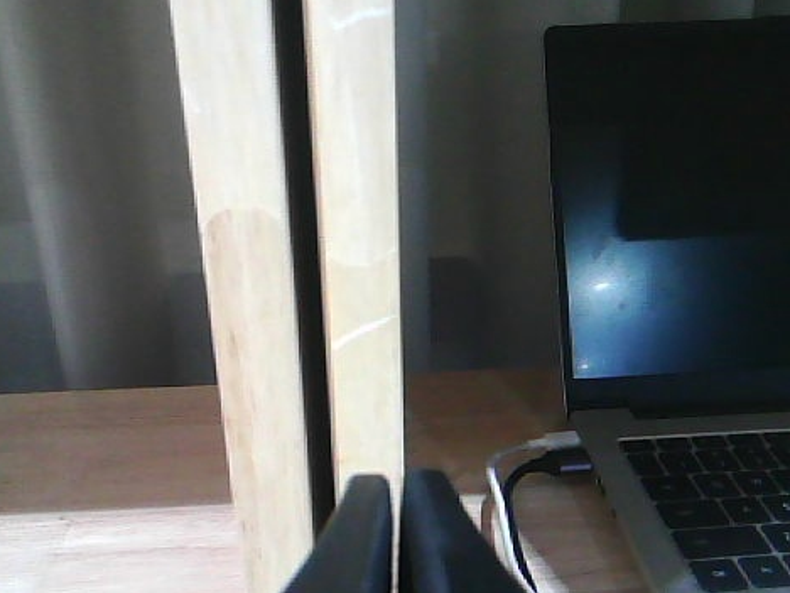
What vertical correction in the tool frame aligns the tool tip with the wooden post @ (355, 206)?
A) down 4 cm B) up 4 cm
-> B
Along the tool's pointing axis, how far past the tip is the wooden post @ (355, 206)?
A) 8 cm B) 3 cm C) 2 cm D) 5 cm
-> D
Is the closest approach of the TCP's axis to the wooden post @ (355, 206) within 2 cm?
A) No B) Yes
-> A
